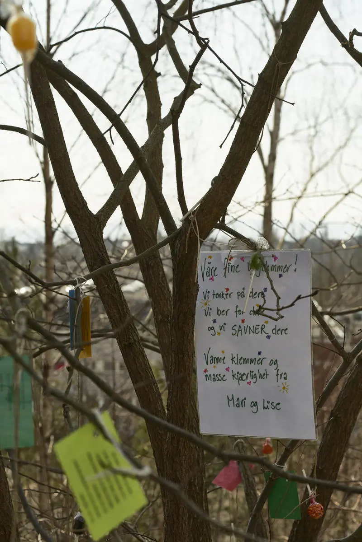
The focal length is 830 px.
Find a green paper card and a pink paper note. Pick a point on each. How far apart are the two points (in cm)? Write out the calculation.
Green paper card: at (283, 499), depth ≈ 144.9 cm
Pink paper note: at (228, 477), depth ≈ 150.1 cm
Gap across the image ≈ 9.7 cm
Depth gap = 150.1 - 144.9 = 5.2 cm
Distance = sqrt(gap across the image^2 + depth gap^2) = sqrt(9.7^2 + 5.2^2) = 11.0 cm
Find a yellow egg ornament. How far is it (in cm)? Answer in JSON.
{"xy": [23, 46], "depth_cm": 81.8}
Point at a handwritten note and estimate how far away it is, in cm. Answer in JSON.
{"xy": [254, 346], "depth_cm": 139.8}
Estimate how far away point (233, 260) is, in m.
1.42
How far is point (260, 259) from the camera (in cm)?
139.0
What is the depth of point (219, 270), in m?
1.43
